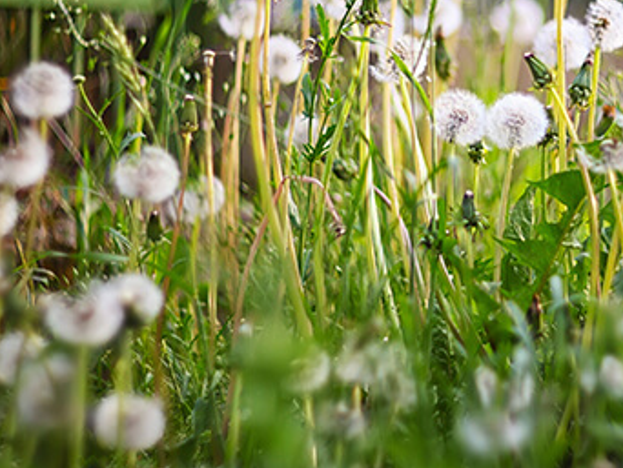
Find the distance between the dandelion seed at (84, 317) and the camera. 855 millimetres.
